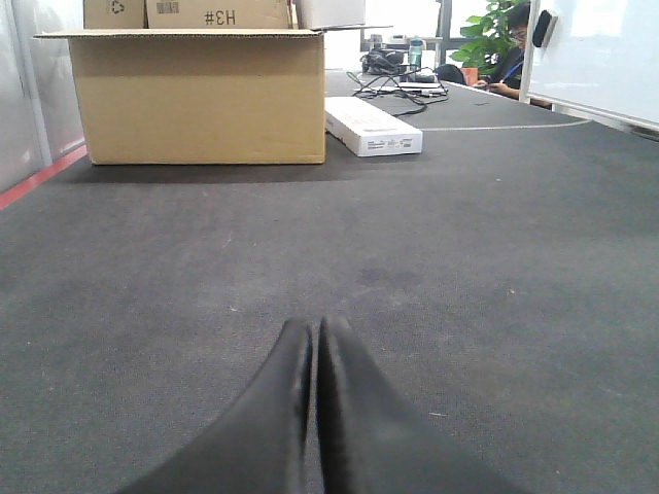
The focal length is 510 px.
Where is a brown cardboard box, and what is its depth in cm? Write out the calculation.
Pixel: (168, 95)
Opposite edges: (79, 97), (324, 95)
Apparent size = √((324 - 79)² + (97 - 95)²) = 245 px
Actual size ≈ 43.8 cm
Distance from the camera = focal length × actual size / apparent size = 510 × 43.8 / 245 = 91.2 cm
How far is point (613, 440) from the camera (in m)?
0.33
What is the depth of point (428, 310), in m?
0.48
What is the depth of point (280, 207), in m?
0.76
